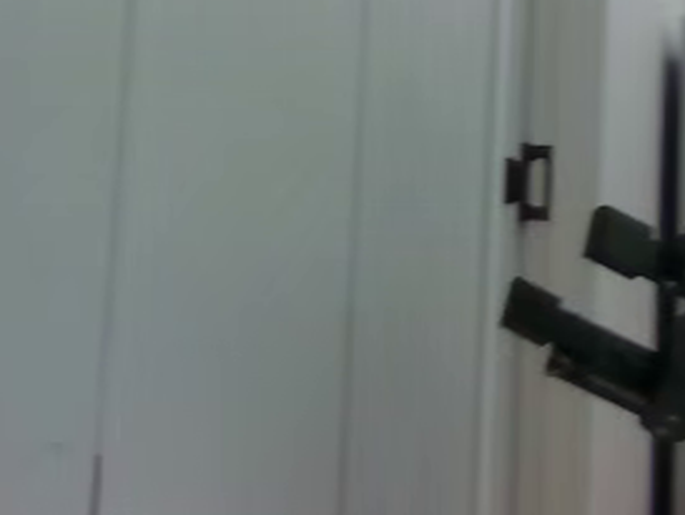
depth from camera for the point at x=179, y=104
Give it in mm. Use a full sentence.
The camera is separated from the point at x=179, y=104 by 612 mm.
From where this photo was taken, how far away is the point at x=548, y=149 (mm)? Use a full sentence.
In camera coordinates, the point at x=548, y=149 has a depth of 1365 mm.
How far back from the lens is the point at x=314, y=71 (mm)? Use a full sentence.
Seen from the camera, the point at x=314, y=71 lies at a depth of 748 mm.
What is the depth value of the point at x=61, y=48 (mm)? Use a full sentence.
In camera coordinates, the point at x=61, y=48 has a depth of 524 mm.
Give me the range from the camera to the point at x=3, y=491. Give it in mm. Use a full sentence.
The point at x=3, y=491 has a depth from the camera of 508 mm.
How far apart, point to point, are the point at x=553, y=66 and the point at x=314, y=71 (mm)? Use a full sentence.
The Euclidean distance from the point at x=553, y=66 to the point at x=314, y=71 measures 660 mm.
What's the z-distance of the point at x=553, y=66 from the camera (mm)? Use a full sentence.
Seen from the camera, the point at x=553, y=66 lies at a depth of 1373 mm.
